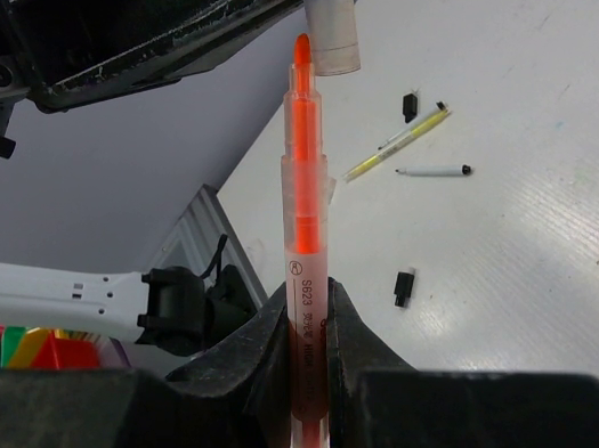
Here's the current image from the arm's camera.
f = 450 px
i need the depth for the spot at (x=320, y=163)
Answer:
The spot at (x=320, y=163) lies at roughly 4 inches from the camera.
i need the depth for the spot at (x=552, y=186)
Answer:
The spot at (x=552, y=186) lies at roughly 14 inches from the camera.
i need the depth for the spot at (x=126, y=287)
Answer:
The spot at (x=126, y=287) lies at roughly 18 inches from the camera.
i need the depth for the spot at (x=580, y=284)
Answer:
The spot at (x=580, y=284) lies at roughly 13 inches from the camera.
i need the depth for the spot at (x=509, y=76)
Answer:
The spot at (x=509, y=76) lies at roughly 17 inches from the camera.
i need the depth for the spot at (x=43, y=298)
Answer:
The spot at (x=43, y=298) lies at roughly 17 inches from the camera.
